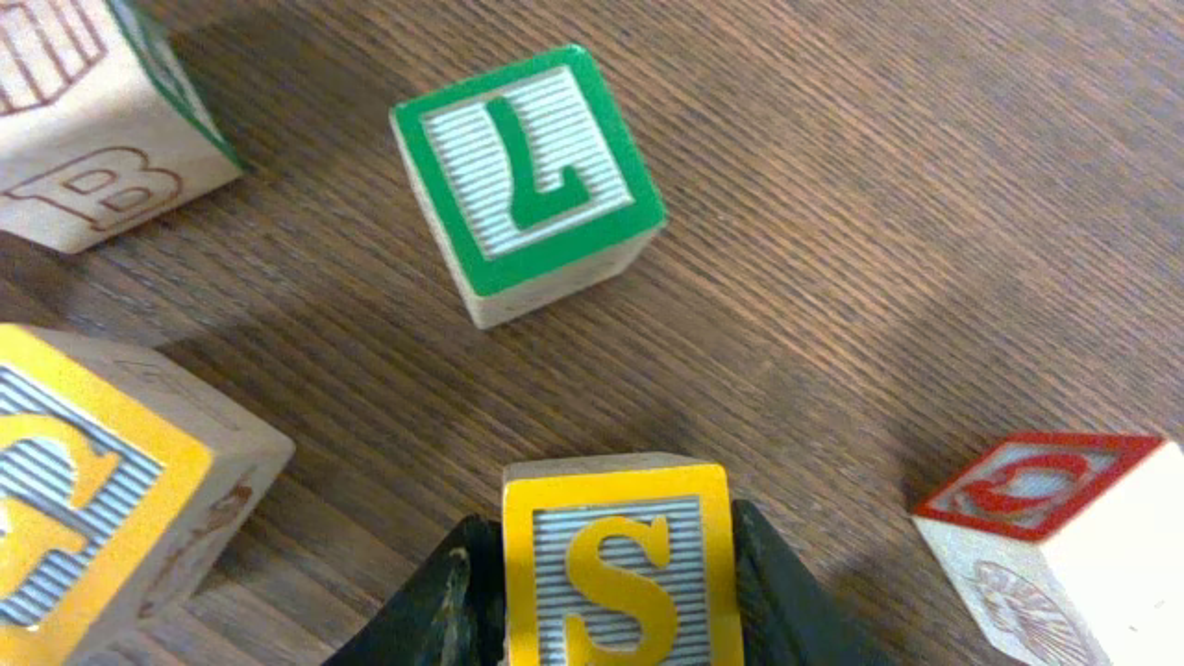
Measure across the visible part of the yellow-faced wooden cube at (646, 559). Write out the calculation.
Actual size ≈ 3.0 cm
Edge pixels: (506, 565), (734, 556)
Size in pixels = sqrt((734 - 506)^2 + (565 - 556)^2) = 228 px
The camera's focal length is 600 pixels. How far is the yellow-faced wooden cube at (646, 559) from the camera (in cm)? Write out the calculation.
Distance from the camera = focal length * actual size / size in pixels = 600 * 3.0 / 228 = 7.9 cm
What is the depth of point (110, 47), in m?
0.083
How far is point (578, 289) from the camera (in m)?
0.119
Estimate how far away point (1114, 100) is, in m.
0.150
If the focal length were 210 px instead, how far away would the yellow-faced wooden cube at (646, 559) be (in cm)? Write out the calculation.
Distance from the camera = focal length * actual size / size in pixels = 210 * 3.0 / 228 = 2.8 cm
